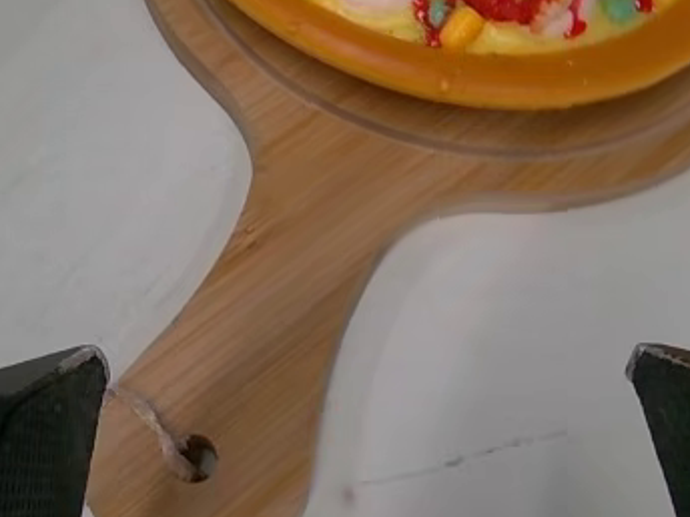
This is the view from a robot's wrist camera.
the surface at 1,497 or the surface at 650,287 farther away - The surface at 650,287.
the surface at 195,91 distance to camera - 201 mm.
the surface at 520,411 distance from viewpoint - 172 mm.
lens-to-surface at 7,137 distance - 189 mm.
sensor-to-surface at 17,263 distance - 175 mm.
